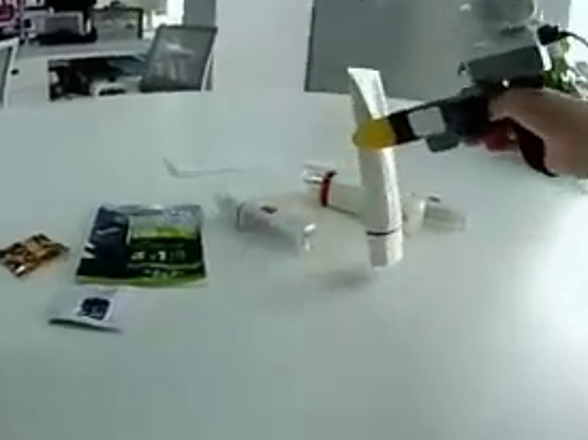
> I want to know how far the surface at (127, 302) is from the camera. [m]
0.345 metres
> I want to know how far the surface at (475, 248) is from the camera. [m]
0.531 metres
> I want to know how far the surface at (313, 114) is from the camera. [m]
1.068 metres
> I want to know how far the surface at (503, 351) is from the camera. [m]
0.359 metres
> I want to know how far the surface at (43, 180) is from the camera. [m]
0.550 metres
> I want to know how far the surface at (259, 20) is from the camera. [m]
2.894 metres
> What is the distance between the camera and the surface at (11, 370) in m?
0.255 metres
